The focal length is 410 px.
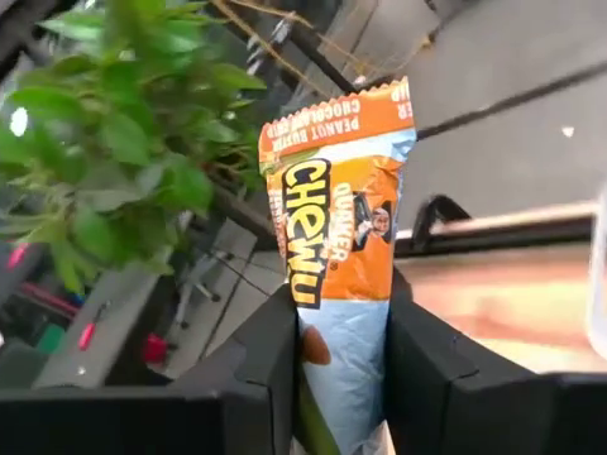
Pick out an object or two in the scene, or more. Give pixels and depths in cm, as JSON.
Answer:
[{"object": "orange-brown granola bar", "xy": [338, 190], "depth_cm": 8.3}]

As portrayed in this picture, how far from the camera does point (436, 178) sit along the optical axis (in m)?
1.898

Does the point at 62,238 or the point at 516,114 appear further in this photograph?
the point at 516,114

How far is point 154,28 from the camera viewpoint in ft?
0.860

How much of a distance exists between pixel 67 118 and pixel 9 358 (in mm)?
2937

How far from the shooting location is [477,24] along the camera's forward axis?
2.364 m

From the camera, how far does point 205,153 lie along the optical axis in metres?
0.296

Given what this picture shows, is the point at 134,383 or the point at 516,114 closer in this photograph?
the point at 134,383

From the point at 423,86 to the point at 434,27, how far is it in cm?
54.9

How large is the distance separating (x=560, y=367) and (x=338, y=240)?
0.331 metres

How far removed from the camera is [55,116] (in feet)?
0.820

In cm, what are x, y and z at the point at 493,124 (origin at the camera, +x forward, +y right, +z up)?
(180.5, 82.2, 44.6)

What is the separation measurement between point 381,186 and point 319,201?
0.041 ft

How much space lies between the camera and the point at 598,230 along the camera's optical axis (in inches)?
11.16

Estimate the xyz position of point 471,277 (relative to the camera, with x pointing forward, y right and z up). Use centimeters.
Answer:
(43.5, 17.4, -5.2)

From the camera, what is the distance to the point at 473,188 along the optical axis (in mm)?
1685

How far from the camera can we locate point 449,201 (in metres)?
0.501

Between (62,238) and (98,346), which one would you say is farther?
(98,346)
